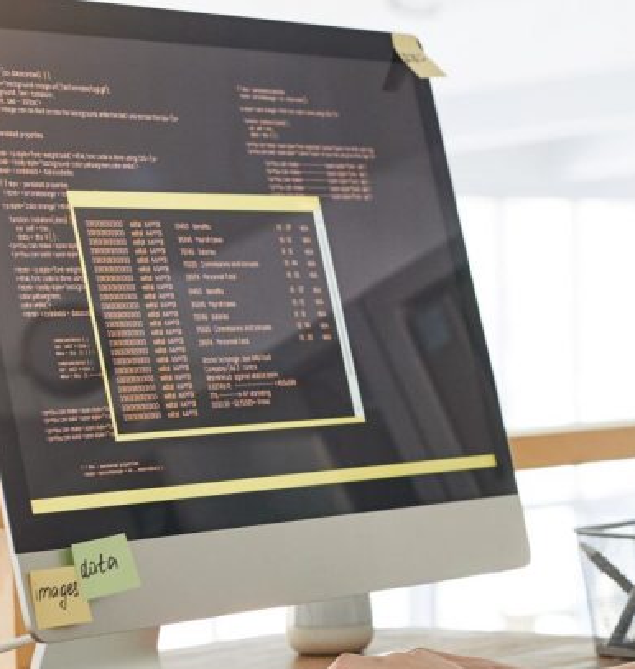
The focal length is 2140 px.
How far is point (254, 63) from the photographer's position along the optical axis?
5.48ft

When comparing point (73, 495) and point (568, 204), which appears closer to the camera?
point (73, 495)

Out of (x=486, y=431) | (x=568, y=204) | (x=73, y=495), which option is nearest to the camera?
(x=73, y=495)

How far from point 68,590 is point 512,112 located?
8560mm

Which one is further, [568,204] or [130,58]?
[568,204]

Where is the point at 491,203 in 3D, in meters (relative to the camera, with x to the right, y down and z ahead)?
(1.01, -0.77, 12.43)

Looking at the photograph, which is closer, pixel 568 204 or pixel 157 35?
pixel 157 35

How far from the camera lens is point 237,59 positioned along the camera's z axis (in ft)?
5.44

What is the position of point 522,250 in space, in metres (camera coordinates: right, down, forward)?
(1.22, -0.50, 12.68)

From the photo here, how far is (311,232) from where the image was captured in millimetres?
1677

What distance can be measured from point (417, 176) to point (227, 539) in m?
0.38

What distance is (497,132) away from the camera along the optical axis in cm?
992

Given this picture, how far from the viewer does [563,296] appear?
13.1 meters

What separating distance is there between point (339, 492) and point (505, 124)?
8.32 m

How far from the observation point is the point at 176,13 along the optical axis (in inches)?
64.1

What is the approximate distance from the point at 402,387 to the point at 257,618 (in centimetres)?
867

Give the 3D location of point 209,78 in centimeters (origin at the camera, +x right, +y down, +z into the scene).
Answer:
(-8, -20, 163)

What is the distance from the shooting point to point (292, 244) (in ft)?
5.45

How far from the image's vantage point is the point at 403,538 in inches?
65.9

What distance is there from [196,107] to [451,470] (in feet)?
1.19

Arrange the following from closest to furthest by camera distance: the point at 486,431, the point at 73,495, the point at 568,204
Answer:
the point at 73,495, the point at 486,431, the point at 568,204

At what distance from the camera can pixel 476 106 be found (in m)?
9.88

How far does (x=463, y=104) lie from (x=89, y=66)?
845cm
